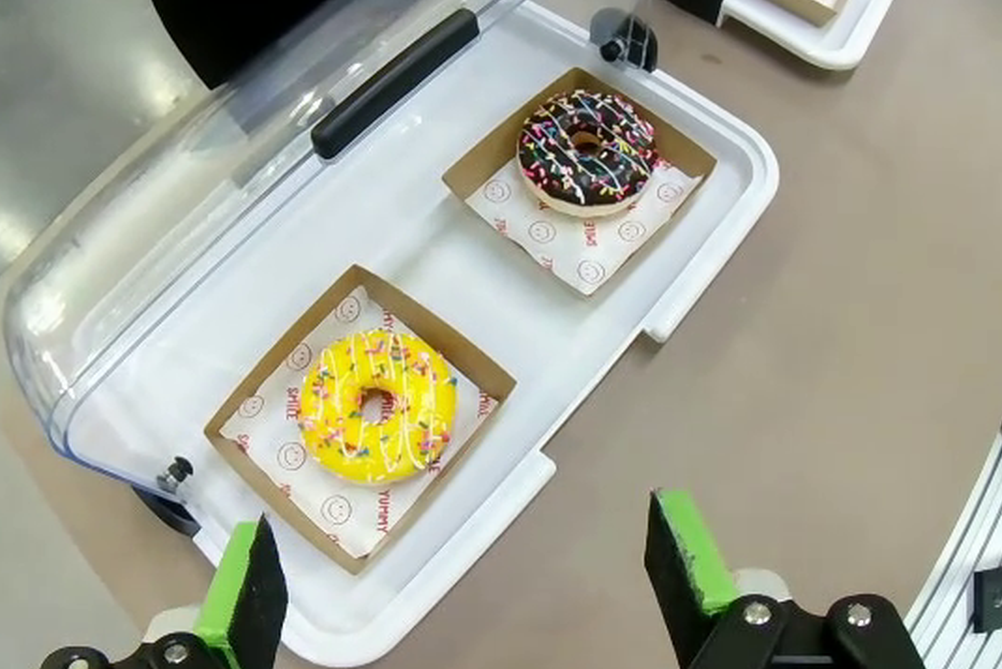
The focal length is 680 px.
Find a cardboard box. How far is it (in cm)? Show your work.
Location: (424, 323)
Edges: (275, 512), (441, 319)
Apparent size = sqrt((441 - 275)^2 + (512 - 319)^2) = 255 px
Actual size ≈ 15.2 cm
Depth = focal length * actual size / apparent size = 680 * 15.2 / 255 = 40.5 cm
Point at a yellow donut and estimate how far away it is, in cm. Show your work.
Location: (366, 452)
Edges: (300, 406), (454, 406)
Apparent size = 454 - 300 = 154 px
Actual size ≈ 8.9 cm
Depth = focal length * actual size / apparent size = 680 * 8.9 / 154 = 39.3 cm
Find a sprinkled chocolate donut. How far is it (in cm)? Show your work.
Location: (587, 148)
Edges: (520, 144), (653, 163)
Apparent size = sqrt((653 - 520)^2 + (163 - 144)^2) = 134 px
Actual size ≈ 9.0 cm
Depth = focal length * actual size / apparent size = 680 * 9.0 / 134 = 45.7 cm
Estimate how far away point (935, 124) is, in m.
0.470
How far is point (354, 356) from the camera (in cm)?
39.1
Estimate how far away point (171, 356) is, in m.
0.439
